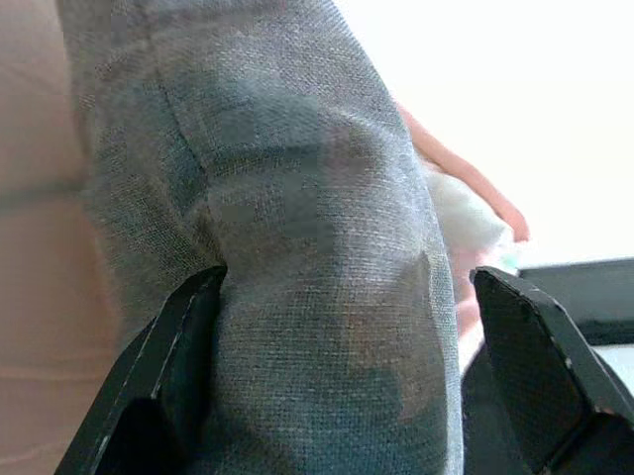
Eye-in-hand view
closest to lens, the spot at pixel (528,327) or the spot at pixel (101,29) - The spot at pixel (528,327).
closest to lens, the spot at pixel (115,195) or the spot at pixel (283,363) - The spot at pixel (283,363).
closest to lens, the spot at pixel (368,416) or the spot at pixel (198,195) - The spot at pixel (368,416).
